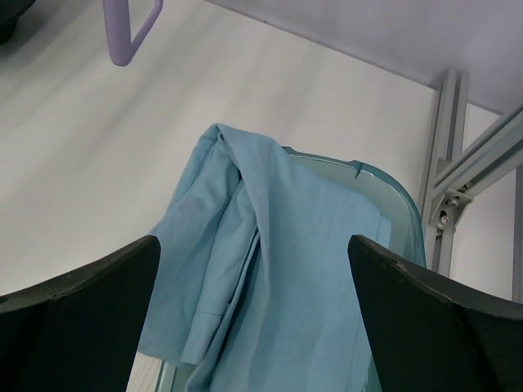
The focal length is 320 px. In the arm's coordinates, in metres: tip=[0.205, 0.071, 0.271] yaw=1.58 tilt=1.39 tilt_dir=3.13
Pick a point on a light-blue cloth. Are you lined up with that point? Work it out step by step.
Light-blue cloth: at (253, 305)
Where the gripper would land, going straight down: (236, 306)
Error right in the picture: about 0.015 m
Error up in the picture: about 0.002 m
Picture right, in the arm's axes = (cos(yaw), sin(yaw)) = (cos(1.58), sin(1.58)) = (-0.009, 1.000)
Picture up, in the arm's axes = (-sin(yaw), cos(yaw)) = (-1.000, -0.009)
Move = error right * picture right + error up * picture up = 0.015 * (-0.009, 1.000) + 0.002 * (-1.000, -0.009) = (-0.002, 0.015) m
Target = tip + move = (0.205, 0.071) + (-0.002, 0.015) = (0.203, 0.086) m
Length of the move = sqrt((-0.002)^2 + 0.015^2) = 0.015 m
Lined up (within 0.02 m)? 0.015 < 0.02, so yes
